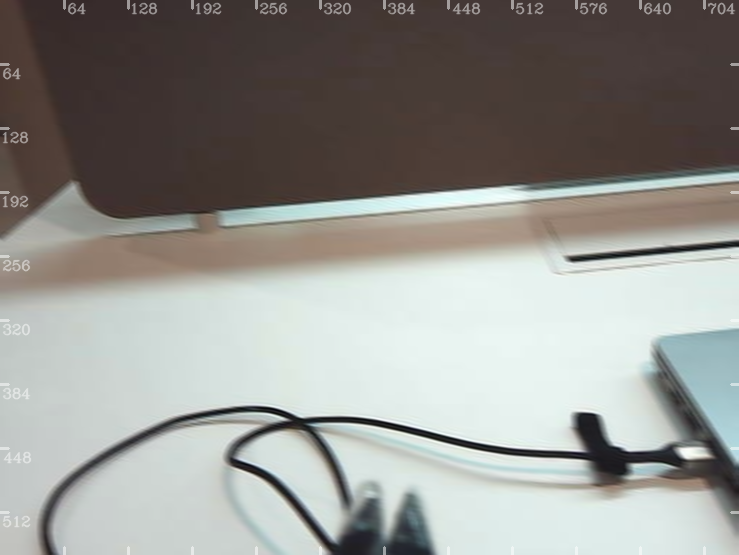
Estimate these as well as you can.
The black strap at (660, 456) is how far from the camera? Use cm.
31.3

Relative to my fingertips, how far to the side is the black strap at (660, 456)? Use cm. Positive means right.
+10.5

